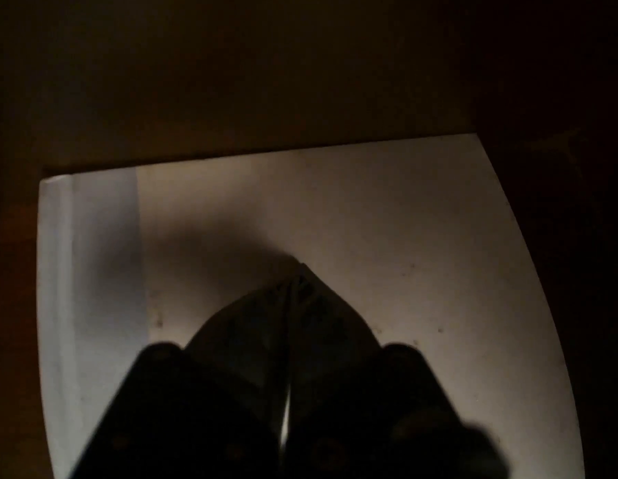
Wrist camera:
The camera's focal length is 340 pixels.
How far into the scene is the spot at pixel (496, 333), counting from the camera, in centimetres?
13.6 centimetres

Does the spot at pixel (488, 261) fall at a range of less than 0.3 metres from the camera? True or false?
True

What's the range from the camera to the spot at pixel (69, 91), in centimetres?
7.9 centimetres

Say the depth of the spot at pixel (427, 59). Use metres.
0.105 metres

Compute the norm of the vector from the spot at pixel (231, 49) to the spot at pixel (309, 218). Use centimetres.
6.5 centimetres

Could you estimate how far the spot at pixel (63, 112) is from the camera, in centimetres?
8.5 centimetres

